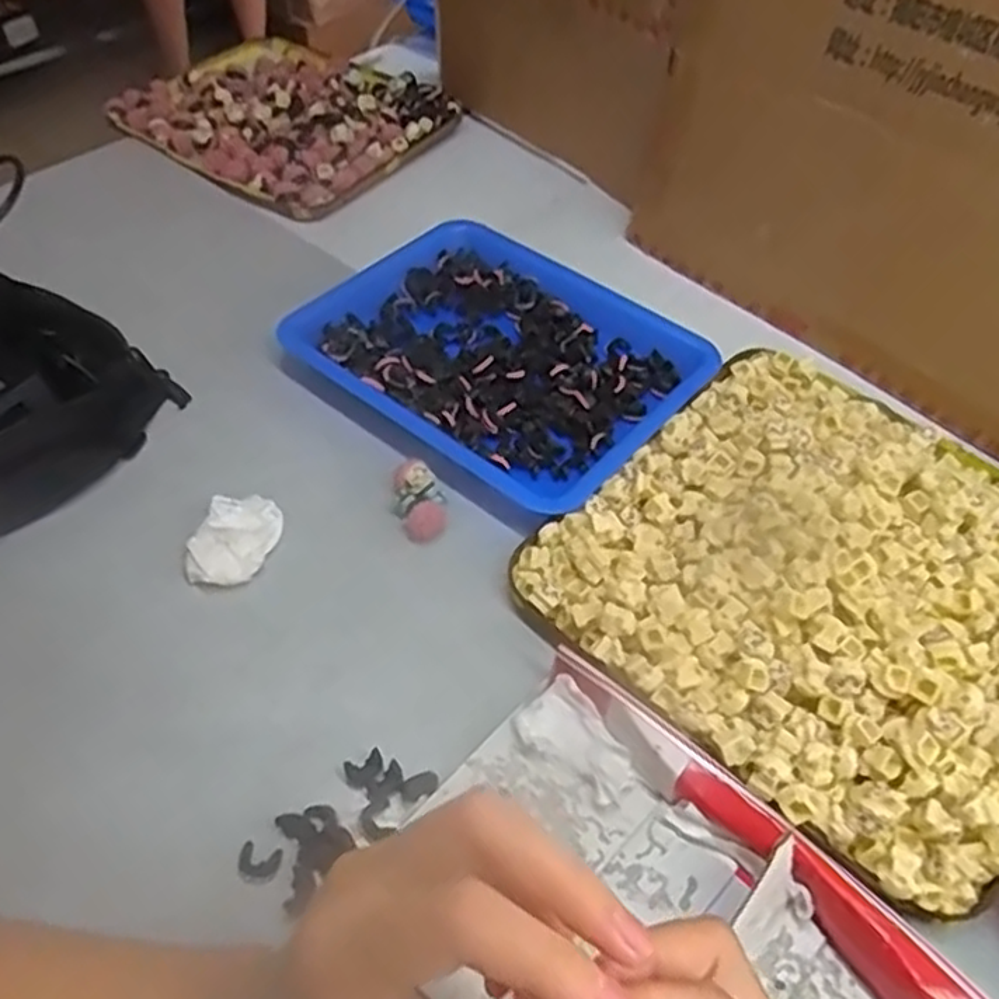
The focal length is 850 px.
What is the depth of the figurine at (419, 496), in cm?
44.2
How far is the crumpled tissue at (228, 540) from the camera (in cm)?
42.3
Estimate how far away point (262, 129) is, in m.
0.69
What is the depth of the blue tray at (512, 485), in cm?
51.1
